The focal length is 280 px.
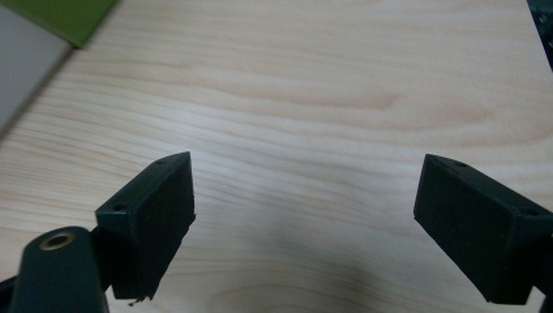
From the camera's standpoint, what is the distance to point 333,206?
0.137 meters

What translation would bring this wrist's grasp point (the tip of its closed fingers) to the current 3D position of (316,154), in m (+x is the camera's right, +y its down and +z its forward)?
(0.013, -0.007, 0.039)

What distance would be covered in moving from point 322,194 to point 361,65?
93mm

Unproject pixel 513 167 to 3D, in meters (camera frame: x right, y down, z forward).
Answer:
(0.122, 0.006, 0.144)

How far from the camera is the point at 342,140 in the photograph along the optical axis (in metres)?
0.155

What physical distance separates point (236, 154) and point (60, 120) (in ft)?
0.360

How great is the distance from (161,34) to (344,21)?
13.2cm

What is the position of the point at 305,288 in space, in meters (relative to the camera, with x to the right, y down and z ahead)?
(0.013, 0.056, 0.120)

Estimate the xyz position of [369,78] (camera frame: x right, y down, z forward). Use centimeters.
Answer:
(5.8, -4.8, 17.6)

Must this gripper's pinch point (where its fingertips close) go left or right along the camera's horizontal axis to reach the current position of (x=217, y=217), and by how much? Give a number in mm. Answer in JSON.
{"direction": "left", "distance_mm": 37}

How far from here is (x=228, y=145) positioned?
155mm

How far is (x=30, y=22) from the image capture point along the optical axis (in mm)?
162

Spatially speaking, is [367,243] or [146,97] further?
[146,97]

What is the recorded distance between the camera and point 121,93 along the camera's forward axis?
176mm

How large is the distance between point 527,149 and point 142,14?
0.265 m

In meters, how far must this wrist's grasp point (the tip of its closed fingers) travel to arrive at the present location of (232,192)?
0.044

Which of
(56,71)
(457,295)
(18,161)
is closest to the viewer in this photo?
(457,295)

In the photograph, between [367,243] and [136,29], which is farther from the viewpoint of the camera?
[136,29]

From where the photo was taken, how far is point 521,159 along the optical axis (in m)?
0.146

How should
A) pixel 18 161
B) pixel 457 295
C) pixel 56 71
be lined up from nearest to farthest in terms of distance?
1. pixel 457 295
2. pixel 18 161
3. pixel 56 71

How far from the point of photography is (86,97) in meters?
0.175

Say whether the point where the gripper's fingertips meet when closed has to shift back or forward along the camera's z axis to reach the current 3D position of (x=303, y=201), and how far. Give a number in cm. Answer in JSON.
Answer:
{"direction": "forward", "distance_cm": 2.6}

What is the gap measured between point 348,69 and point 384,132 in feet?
0.163

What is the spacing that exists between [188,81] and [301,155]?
88mm

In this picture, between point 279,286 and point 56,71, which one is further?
point 56,71

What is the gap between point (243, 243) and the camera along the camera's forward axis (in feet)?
0.425

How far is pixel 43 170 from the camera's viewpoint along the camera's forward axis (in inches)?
5.93
